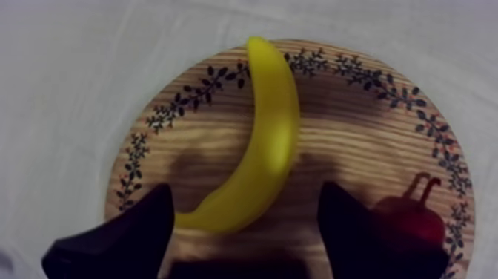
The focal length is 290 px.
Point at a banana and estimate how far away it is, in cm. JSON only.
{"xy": [271, 126], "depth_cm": 18.4}
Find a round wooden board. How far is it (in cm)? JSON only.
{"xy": [348, 126], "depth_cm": 20.2}
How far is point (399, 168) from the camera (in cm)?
19.4
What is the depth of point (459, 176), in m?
0.18
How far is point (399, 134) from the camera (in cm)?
19.3
